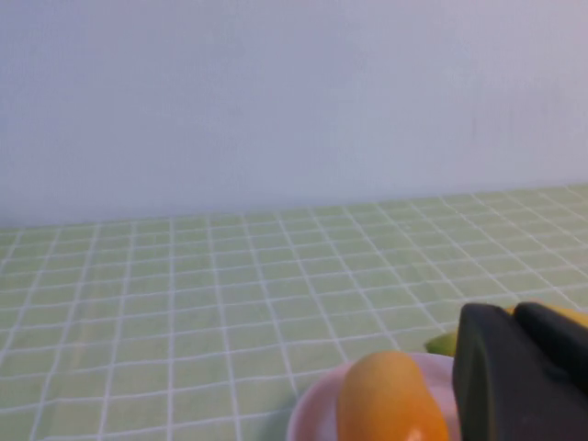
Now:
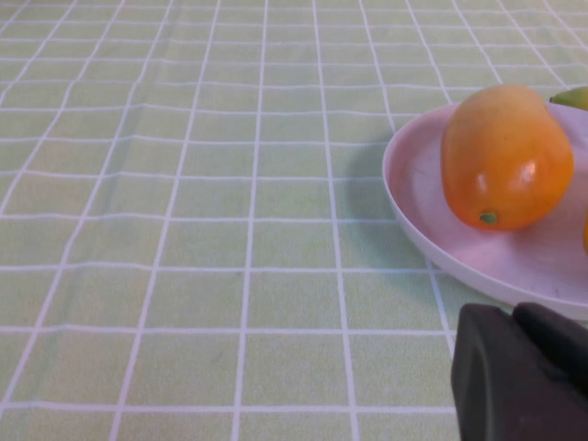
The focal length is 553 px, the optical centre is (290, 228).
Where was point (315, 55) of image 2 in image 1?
[220, 318]
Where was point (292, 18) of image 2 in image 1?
[197, 281]
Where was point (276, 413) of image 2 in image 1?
out of view
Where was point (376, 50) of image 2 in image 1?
[273, 306]
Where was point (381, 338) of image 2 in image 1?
out of view
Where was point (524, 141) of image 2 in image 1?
[399, 420]
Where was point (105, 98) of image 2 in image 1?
[17, 397]
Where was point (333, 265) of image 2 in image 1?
out of view
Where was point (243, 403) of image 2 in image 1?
out of view
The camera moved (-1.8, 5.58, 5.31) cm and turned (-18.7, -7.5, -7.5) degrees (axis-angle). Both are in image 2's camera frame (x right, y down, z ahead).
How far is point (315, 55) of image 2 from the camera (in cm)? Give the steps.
Match in image 1: (220, 318)
Lens distortion: small
Corrected for the turn = (220, 318) rotated by (18.7, 7.5, 7.5) degrees = (294, 131)
Disparity in y = 131 - 55 = 76 px
Pixels from centre = 131 - 228 = -97 px
Depth = (focal length * move down - pixels from centre * move ahead) / disparity = (553 * 5.58 - (-97) * 5.31) / 76 = (3085.74 - (-515.07)) / 76 = 3600.81 / 76 = 47.4 cm
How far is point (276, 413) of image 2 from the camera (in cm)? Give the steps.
Match in image 1: out of view, so can't triangulate
Estimated depth: about 23.2 cm
